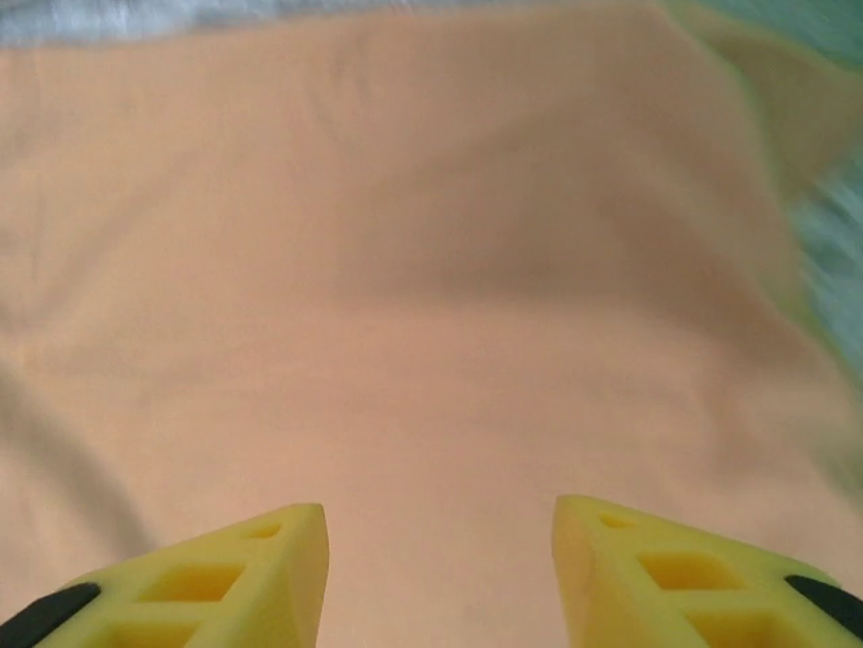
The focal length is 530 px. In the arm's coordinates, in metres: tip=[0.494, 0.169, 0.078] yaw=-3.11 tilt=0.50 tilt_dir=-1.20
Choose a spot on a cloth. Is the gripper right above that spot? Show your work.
Cloth: at (480, 290)
Where the gripper would land: (475, 453)
Error right in the image ≈ 0.003 m
Error up in the image ≈ 0.047 m
Image right, in the arm's axes = (cos(yaw), sin(yaw)) = (cos(-3.11), sin(-3.11)) = (-1.000, -0.032)
Image up, in the arm's axes = (-sin(yaw), cos(yaw)) = (0.032, -1.000)
Move = error right * image right + error up * image up = 0.003 * (-1.000, -0.032) + 0.047 * (0.032, -1.000) = (-0.001, -0.047) m
Target = tip + move = (0.494, 0.169) + (-0.001, -0.047) = (0.493, 0.122) m
Length of the move = sqrt((-0.001)^2 + (-0.047)^2) = 0.047 m
Lined up (within 0.02 m)? 0.047 >= 0.02, so no
